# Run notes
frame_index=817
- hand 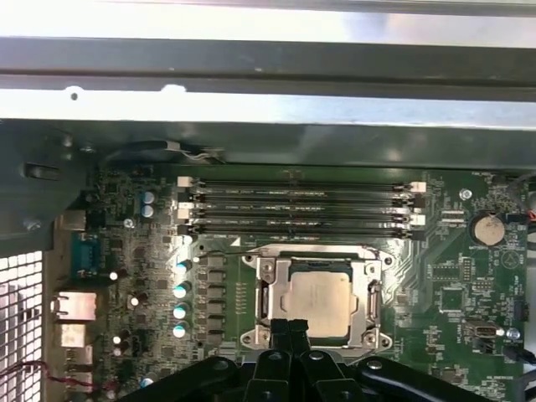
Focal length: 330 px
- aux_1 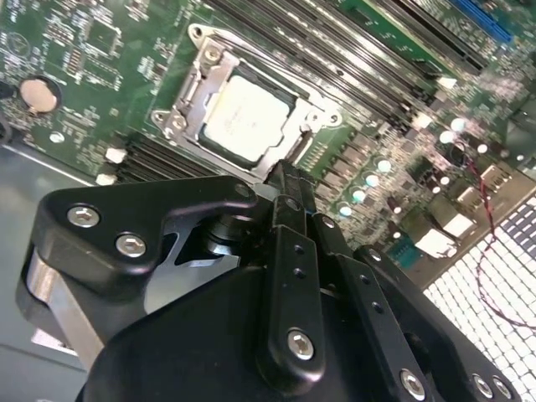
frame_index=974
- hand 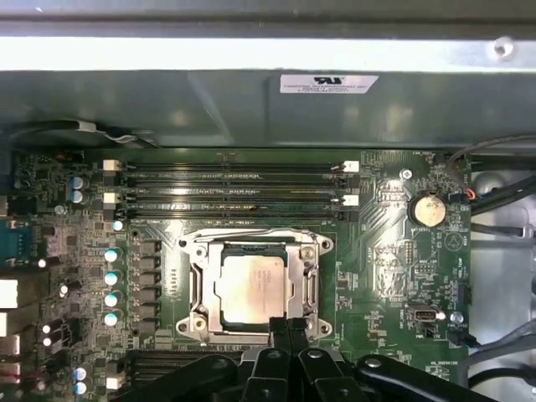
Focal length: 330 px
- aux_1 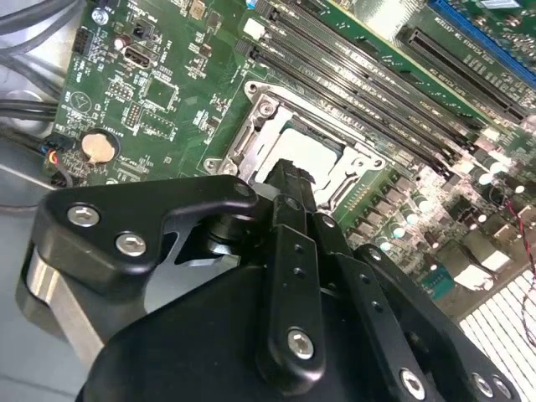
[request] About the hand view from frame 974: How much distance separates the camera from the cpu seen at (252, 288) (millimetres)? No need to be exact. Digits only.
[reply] 211
